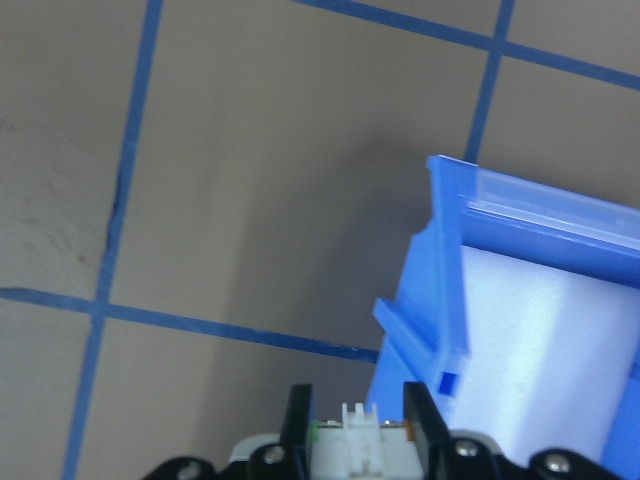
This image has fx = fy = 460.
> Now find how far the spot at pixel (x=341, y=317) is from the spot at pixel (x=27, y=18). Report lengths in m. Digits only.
0.294
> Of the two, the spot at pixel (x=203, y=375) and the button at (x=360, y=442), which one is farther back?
spot at pixel (x=203, y=375)
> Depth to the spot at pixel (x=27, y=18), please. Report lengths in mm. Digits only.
301
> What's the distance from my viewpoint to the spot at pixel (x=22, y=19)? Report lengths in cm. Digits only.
30.1
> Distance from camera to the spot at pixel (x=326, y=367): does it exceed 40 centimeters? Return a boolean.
False
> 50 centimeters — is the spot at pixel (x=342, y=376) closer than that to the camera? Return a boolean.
True
